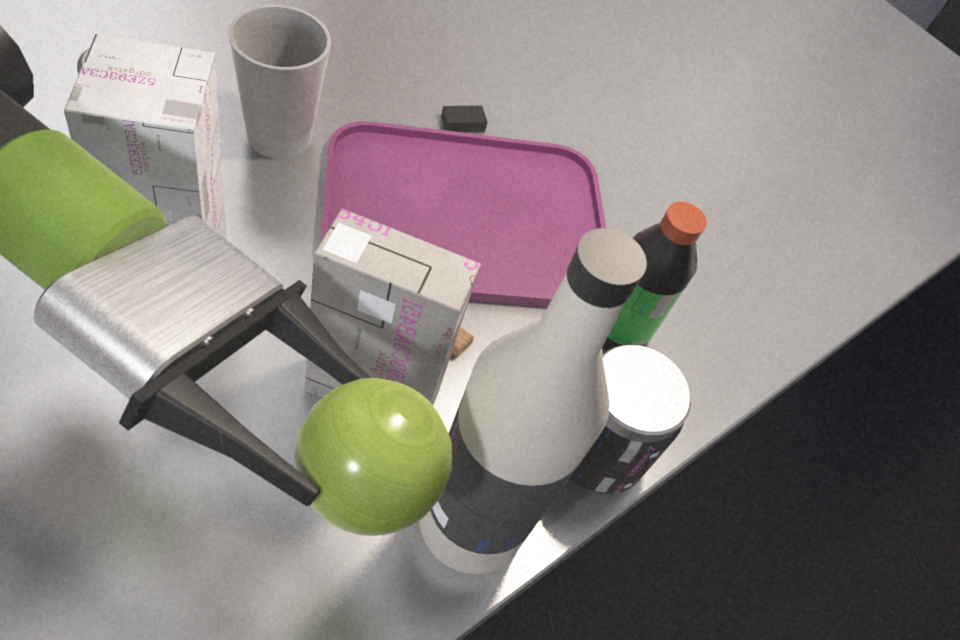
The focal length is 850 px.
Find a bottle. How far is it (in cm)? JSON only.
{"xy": [532, 411], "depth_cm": 41.2}
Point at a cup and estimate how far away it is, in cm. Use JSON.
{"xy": [275, 89], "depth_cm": 67.4}
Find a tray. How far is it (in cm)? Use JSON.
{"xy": [470, 200], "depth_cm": 76.5}
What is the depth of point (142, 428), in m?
0.585
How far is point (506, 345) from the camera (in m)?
0.425
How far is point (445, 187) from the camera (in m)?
0.768
